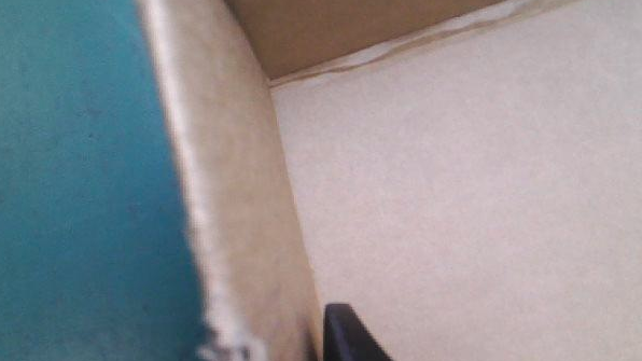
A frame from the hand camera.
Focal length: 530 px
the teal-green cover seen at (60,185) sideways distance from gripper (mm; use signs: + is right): -79
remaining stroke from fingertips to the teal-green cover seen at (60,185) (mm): 70
